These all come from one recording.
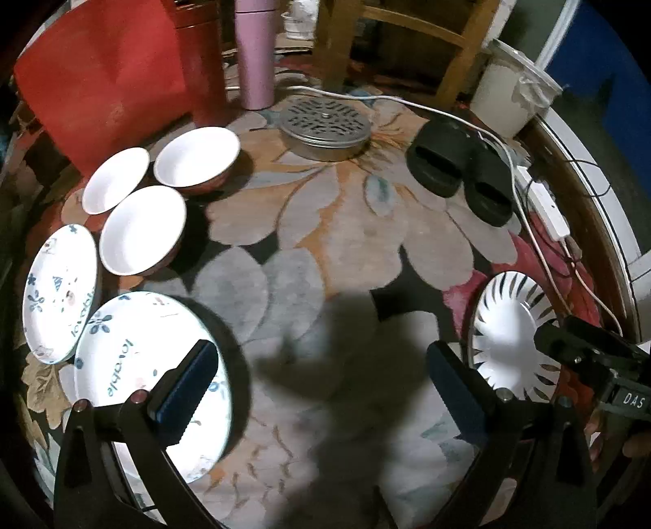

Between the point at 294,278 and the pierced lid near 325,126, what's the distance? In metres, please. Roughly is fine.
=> 0.22 metres
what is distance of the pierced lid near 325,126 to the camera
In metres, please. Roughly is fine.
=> 0.31 metres
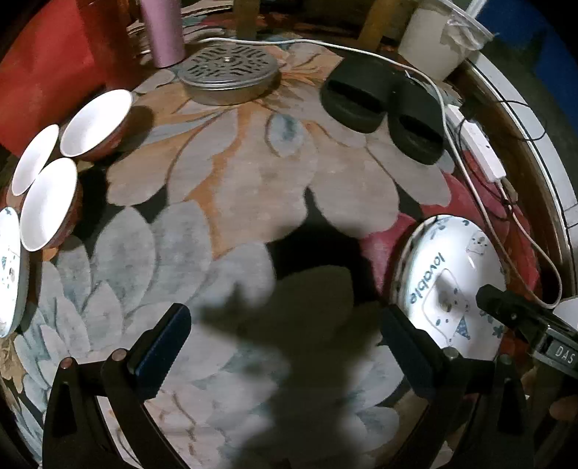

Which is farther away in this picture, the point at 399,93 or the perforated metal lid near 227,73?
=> The point at 399,93
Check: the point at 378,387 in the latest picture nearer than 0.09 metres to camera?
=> No
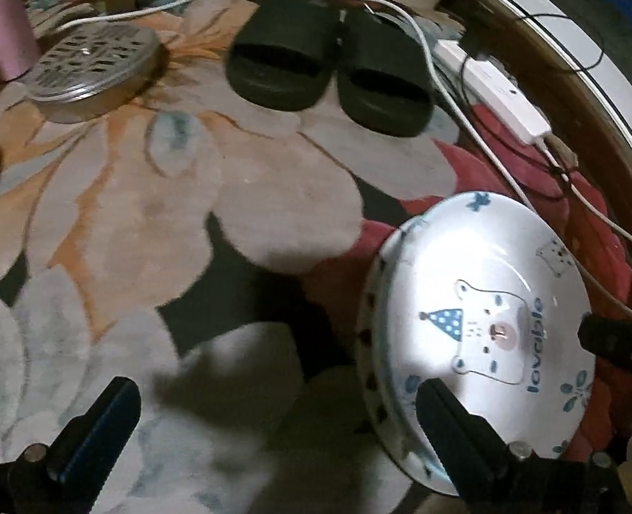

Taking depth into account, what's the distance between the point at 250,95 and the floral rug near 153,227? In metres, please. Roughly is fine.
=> 0.14 metres
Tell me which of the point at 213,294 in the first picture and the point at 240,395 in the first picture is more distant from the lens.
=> The point at 213,294 in the first picture
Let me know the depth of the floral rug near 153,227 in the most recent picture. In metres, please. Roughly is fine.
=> 0.21 metres
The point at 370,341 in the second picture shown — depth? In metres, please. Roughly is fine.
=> 0.19 metres
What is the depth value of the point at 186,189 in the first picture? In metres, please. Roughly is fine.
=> 0.24 metres
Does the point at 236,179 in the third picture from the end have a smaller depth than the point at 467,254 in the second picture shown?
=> No
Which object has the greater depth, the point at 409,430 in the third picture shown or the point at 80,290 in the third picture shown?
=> The point at 80,290 in the third picture shown
